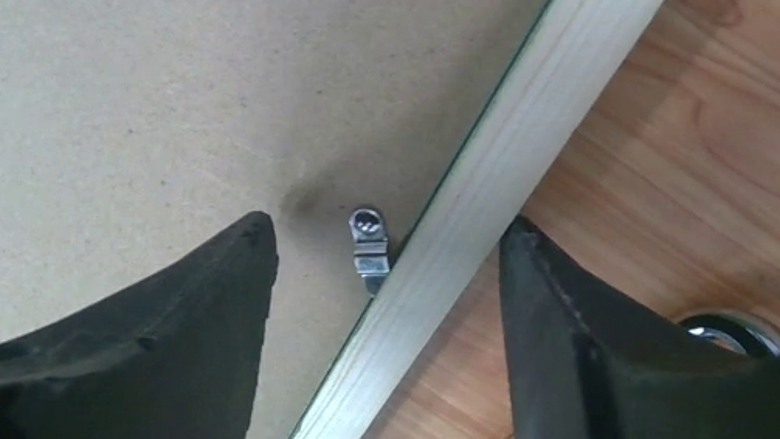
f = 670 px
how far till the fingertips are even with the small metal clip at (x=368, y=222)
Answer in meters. Approx. 0.005 meters.
